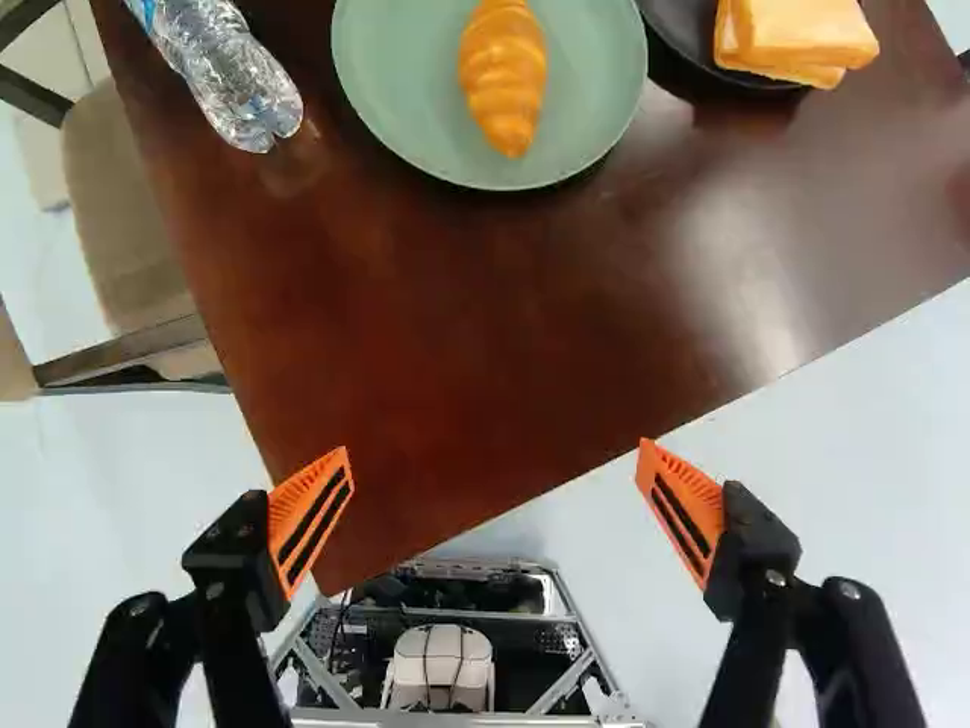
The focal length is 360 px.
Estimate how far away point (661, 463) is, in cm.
15.5
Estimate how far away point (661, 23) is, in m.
0.316
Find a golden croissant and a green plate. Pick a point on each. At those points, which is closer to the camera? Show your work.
Golden croissant: at (505, 78), depth ≈ 26.1 cm
Green plate: at (599, 90), depth ≈ 30.2 cm
Comparison: 26.1 < 30.2
Closer to the camera: golden croissant
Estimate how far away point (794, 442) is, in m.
1.055
